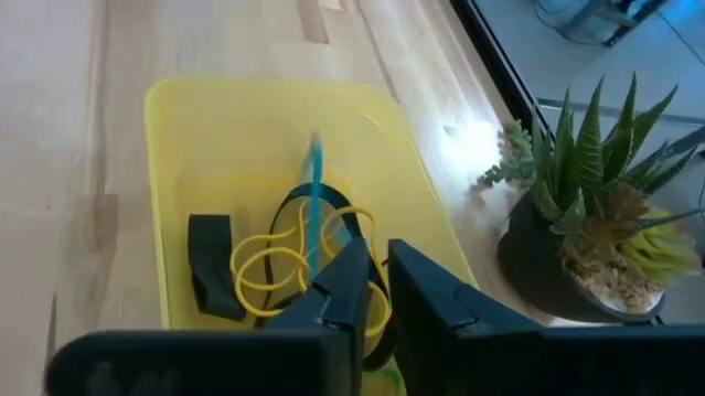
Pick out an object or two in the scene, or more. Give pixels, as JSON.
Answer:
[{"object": "thin blue rubber band", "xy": [312, 199]}]

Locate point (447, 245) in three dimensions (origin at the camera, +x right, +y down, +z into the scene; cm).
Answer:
(4.6, 2.3, 17.5)

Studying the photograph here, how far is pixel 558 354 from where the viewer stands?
0.123 feet

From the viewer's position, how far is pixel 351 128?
213 mm

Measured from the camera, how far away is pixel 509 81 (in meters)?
0.369

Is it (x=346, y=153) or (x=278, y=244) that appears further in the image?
(x=346, y=153)

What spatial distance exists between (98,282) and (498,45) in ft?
1.376

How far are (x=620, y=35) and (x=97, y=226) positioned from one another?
384.9 centimetres

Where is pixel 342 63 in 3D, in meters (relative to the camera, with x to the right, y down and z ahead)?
(-0.008, -0.115, 0.306)

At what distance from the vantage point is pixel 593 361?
36 mm

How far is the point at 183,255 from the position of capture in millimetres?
182

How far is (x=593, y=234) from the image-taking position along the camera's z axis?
0.610ft

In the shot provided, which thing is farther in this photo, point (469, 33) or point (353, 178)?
point (469, 33)

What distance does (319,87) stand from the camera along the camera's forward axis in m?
0.187

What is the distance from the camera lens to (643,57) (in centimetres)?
309.9

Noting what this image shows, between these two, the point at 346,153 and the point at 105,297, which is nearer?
the point at 105,297

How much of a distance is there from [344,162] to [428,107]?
0.128m

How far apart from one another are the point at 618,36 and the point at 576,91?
1106 millimetres
